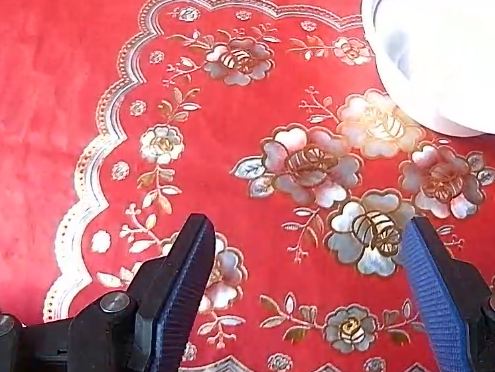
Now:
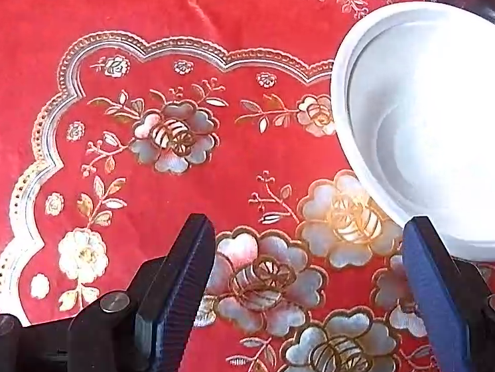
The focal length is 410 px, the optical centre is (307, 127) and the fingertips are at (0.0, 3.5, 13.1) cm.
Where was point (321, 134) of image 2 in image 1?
[353, 63]
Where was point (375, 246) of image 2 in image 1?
[400, 144]
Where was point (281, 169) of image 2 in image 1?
[323, 86]
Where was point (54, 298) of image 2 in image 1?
[133, 179]
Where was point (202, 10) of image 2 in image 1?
out of view
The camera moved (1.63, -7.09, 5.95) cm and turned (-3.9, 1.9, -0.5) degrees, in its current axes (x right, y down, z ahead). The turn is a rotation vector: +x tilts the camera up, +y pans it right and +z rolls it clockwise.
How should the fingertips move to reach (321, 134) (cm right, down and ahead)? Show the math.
In image 1: (353, 63)
Lens distortion: small
Without the rotation = (353, 63) rotated by (3.9, -1.9, 0.5) degrees = (340, 35)
Disparity in y = 35 - 134 = -99 px
Pixels from centre = 35 - 127 = -92 px
Depth = (focal length * move down - pixels from centre * move ahead) / disparity = (410 * (-7.09) - (-92) * 5.95) / (-99) = (-2906.9 - (-547.4)) / (-99) = -2359.5 / (-99) = 23.8 cm
Right of the camera = (x - centre x) * depth / focal length = (321 - 307) * 23.8 / 410 = 0.8 cm
Down from the camera = (y - centre y) * depth / focal length = (134 - 127) * 23.8 / 410 = 0.4 cm
From the fingertips = (right, down, depth) - fingertips = (0.8, 0.4, 23.8) - (0.0, 3.5, 13.1) = (0.8, -3.1, 10.7) cm
Is that point where the fingertips would close? no
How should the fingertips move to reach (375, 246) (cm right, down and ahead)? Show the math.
In image 1: (400, 144)
Lens distortion: small
Without the rotation = (400, 144) rotated by (3.9, -1.9, 0.5) degrees = (386, 117)
Disparity in y = 117 - 246 = -129 px
Pixels from centre = 117 - 127 = -10 px
Depth = (focal length * move down - pixels from centre * move ahead) / disparity = (410 * (-7.09) - (-10) * 5.95) / (-129) = (-2906.9 - (-59.5)) / (-129) = -2847.4 / (-129) = 22.1 cm
Right of the camera ≈ 3.8 cm
Down from the camera ≈ 6.7 cm
From the fingertips = (right, down, depth) - fingertips = (3.8, 6.7, 22.1) - (0.0, 3.5, 13.1) = (3.8, 3.2, 9.0) cm
Is that point where the fingertips would close? no
